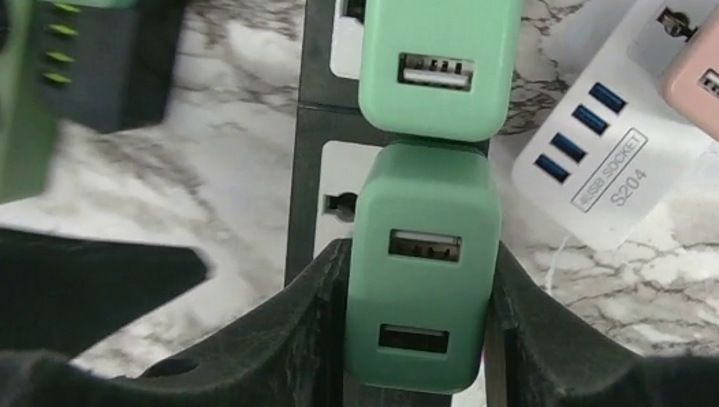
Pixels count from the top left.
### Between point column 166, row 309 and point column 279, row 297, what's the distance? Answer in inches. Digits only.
9.6

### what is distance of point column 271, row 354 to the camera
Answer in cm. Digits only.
8.1

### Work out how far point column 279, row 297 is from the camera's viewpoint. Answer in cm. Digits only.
10.6

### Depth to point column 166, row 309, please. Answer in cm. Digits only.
33.1

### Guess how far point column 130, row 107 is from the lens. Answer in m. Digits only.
0.275

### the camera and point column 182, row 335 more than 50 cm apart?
No

